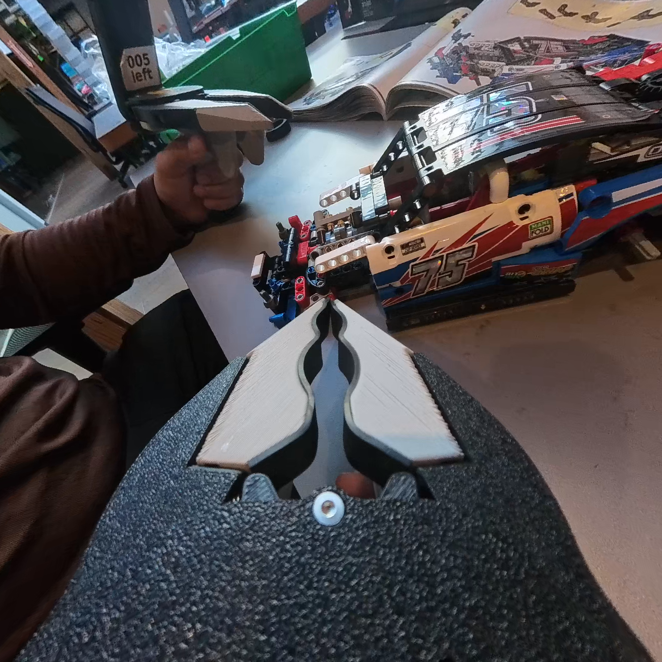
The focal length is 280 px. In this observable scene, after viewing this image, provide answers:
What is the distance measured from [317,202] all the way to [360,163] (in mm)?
69

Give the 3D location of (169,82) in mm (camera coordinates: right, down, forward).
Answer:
(-325, -499, 559)

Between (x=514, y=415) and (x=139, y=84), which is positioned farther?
(x=139, y=84)

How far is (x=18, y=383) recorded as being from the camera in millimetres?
264

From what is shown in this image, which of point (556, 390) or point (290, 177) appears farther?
point (290, 177)

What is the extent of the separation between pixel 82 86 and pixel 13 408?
5.58 metres

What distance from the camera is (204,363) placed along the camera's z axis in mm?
392

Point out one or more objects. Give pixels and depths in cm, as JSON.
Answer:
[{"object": "green bin", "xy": [243, 53], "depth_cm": 46.2}]

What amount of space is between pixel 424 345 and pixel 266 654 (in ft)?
0.48

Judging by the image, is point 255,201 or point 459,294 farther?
point 255,201

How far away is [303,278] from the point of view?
0.635 feet

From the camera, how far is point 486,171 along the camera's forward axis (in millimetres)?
127

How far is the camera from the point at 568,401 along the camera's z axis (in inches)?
4.85

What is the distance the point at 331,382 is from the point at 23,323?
1.431 ft

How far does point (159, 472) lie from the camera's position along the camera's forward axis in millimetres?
61

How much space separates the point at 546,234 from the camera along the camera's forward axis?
0.420 feet

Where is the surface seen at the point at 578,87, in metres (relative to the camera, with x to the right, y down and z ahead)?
(0.119, -0.117, 0.134)

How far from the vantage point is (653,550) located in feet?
0.30
